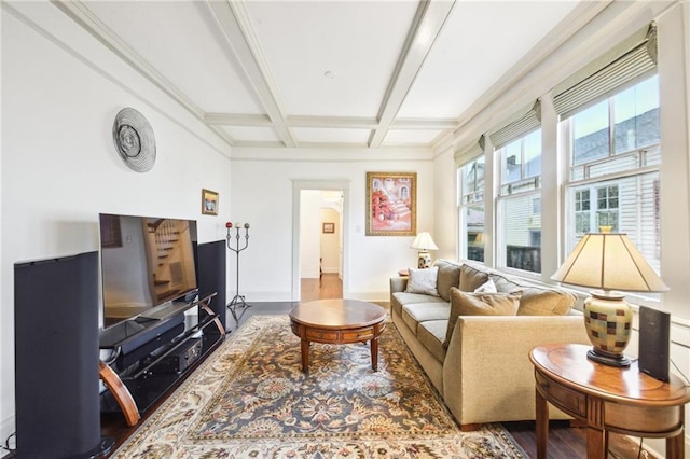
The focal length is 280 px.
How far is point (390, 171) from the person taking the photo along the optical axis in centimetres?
526

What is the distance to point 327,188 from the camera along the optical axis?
17.0 feet

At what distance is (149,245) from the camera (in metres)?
2.34

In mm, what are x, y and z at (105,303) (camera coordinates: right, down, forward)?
(-1663, 512, 1918)

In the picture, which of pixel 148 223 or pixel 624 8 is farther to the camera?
pixel 148 223

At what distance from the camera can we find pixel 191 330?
283 cm

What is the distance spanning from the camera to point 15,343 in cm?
134

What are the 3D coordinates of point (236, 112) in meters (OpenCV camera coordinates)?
(-1.50, -1.62, 3.84)

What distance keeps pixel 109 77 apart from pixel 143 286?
1782mm

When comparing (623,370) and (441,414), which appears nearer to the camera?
(623,370)

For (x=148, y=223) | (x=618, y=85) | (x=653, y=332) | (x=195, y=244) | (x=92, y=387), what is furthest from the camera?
(x=195, y=244)

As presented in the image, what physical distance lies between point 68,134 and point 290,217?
3377 millimetres

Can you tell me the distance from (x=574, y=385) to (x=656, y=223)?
1290mm

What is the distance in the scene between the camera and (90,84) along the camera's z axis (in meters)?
2.16

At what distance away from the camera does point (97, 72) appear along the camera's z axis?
2.24 metres

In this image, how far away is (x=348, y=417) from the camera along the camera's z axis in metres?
1.90

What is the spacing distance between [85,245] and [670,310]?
12.6 ft

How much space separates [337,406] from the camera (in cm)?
202

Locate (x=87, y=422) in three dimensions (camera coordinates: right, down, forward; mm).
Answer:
(-1458, 1097, 1568)

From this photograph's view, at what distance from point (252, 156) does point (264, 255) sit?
1855 mm

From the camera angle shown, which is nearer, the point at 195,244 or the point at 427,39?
the point at 427,39

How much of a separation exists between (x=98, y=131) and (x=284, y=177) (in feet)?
10.0

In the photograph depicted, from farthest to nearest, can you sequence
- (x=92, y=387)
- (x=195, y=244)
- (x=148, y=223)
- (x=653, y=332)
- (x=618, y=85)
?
(x=195, y=244) > (x=148, y=223) > (x=618, y=85) > (x=92, y=387) > (x=653, y=332)
